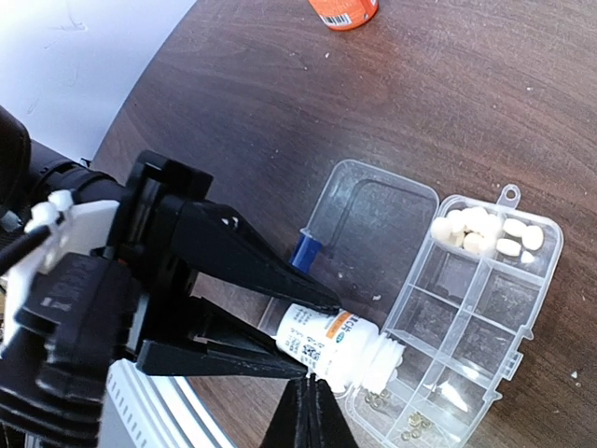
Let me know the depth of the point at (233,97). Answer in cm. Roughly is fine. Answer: ~29 centimetres
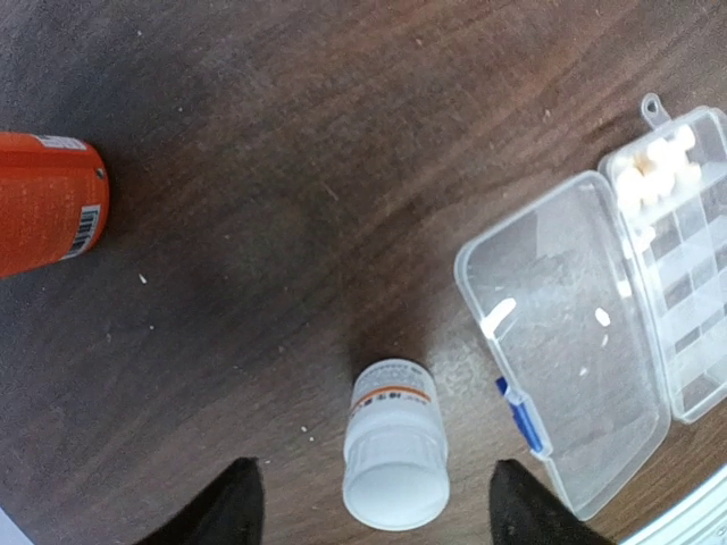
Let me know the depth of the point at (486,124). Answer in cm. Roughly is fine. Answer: ~12 centimetres
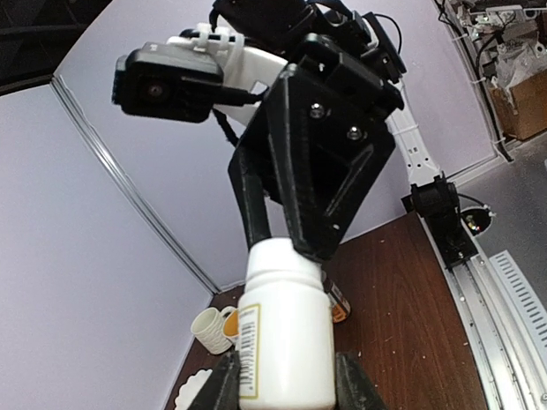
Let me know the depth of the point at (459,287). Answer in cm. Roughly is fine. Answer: ~44 centimetres
